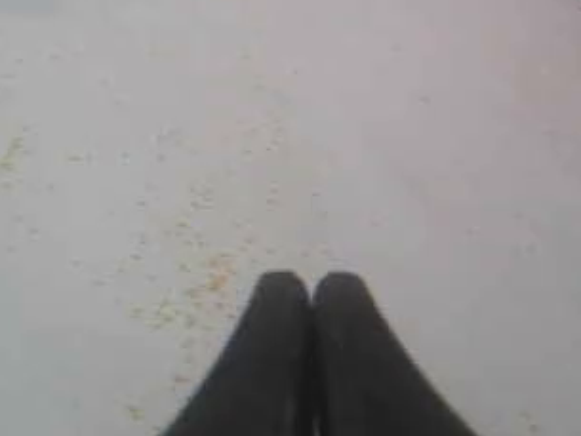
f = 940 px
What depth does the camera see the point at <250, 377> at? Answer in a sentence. The range from the camera to the point at <250, 377> is 9.3 centimeters.
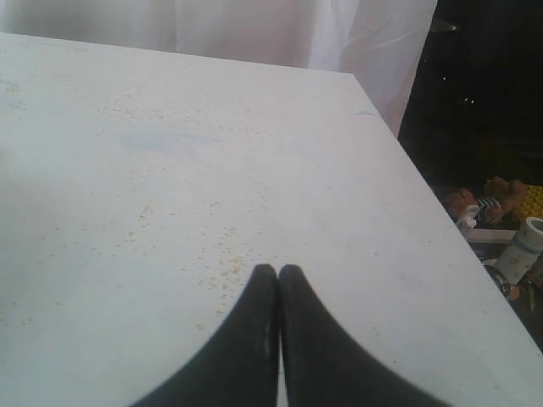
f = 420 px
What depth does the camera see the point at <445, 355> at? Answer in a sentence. The range from the camera to the point at <445, 355> is 30.2 centimeters.
